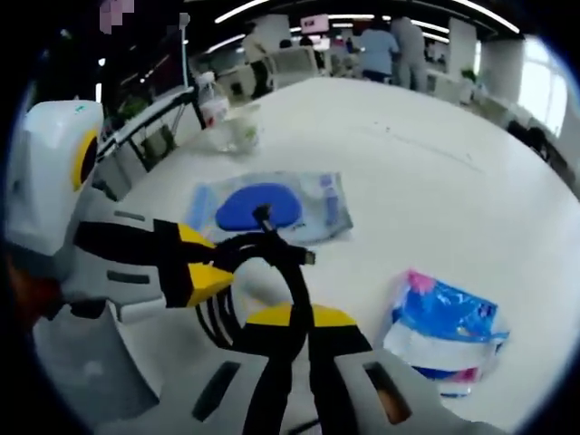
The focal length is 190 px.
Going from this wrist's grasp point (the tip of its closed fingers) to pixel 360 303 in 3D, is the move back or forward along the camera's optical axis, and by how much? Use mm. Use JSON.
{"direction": "forward", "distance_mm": 33}

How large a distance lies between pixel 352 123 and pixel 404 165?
0.18m

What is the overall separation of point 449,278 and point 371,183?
0.17 m

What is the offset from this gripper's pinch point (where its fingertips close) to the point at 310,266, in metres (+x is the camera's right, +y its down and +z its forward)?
(0.001, -0.009, 0.063)

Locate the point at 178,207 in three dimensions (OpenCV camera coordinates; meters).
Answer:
(-0.205, -0.024, 0.282)

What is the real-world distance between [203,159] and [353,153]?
1.014 ft

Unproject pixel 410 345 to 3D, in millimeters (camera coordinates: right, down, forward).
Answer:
(80, 88, 97)

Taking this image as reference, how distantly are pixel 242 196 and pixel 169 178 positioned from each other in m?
0.24

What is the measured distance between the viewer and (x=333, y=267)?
0.613ft

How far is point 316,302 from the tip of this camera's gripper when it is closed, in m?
0.04

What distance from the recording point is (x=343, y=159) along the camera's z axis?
0.979 feet

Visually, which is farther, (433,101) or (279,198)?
(433,101)

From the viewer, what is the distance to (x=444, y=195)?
22.5 cm

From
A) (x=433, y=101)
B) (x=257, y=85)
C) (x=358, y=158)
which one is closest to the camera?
(x=358, y=158)

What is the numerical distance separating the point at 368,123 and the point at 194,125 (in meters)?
1.84

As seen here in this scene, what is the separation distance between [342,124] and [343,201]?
0.26 metres

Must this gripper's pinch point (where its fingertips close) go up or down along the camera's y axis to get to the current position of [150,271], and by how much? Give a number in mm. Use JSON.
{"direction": "up", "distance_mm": 26}

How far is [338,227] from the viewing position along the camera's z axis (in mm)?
199

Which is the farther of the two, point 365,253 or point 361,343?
point 365,253

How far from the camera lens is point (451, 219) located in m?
0.20

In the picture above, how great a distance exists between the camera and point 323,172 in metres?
0.27

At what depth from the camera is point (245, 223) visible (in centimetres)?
22.5

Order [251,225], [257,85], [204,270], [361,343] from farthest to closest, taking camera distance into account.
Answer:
[257,85], [251,225], [204,270], [361,343]

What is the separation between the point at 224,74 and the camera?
3248 millimetres

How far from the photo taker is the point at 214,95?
0.927ft

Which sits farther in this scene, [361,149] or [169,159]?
[169,159]

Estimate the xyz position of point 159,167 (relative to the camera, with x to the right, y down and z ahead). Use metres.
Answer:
(-0.378, -0.146, 0.407)
